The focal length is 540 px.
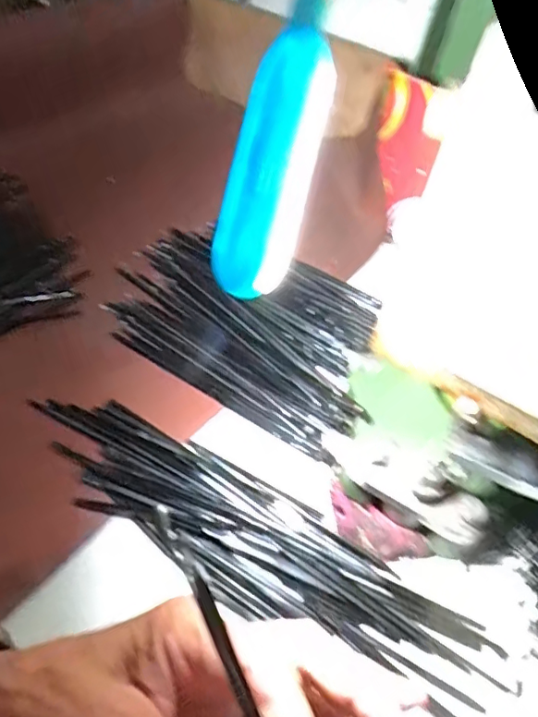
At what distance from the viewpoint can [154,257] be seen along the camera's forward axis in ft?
1.491

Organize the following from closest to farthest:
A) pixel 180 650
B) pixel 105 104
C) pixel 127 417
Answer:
1. pixel 180 650
2. pixel 127 417
3. pixel 105 104

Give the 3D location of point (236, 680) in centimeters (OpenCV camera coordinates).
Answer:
(-1.0, 10.0, 16.8)

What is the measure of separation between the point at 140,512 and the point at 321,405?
5.34 inches

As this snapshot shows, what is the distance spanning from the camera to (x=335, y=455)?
35.1 cm

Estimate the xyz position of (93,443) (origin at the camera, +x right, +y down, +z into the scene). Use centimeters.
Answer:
(-11.0, 5.4, 34.2)

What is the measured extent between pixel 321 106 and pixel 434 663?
0.893 ft

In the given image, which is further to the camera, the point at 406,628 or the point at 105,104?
the point at 105,104

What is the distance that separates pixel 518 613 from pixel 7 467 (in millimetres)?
314

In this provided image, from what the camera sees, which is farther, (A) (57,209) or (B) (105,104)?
(A) (57,209)

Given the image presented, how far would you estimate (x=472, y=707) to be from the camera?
10.68 inches

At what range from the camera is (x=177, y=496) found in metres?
0.313

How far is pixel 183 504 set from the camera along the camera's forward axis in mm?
310

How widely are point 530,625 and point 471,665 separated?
0.043m

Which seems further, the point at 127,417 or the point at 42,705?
the point at 127,417

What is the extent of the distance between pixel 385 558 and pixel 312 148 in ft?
0.795

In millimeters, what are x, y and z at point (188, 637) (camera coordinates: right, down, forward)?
(-27, 94, 184)

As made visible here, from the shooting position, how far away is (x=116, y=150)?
0.756m

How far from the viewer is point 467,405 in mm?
207

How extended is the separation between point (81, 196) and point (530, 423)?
78.7cm

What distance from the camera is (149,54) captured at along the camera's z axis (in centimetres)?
74.7

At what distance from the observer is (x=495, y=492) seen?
32.2 centimetres

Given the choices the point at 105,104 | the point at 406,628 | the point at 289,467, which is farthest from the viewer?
the point at 105,104
